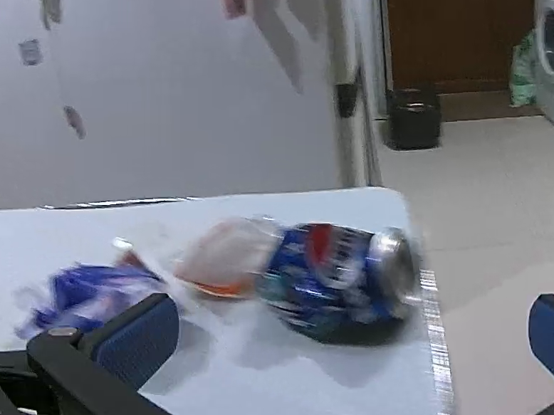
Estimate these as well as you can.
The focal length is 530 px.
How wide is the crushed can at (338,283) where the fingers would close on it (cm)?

11.0

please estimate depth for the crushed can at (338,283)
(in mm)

355

